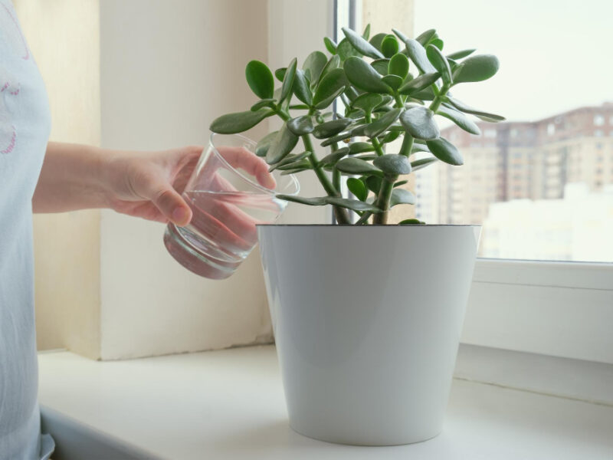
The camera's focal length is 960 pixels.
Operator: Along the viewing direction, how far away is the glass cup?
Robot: I'd say 29.6 inches.
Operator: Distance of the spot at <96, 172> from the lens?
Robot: Maybe 34.2 inches.
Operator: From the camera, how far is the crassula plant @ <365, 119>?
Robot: Depth: 27.3 inches.
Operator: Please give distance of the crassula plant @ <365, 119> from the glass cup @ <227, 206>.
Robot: They're about 5.3 inches apart.
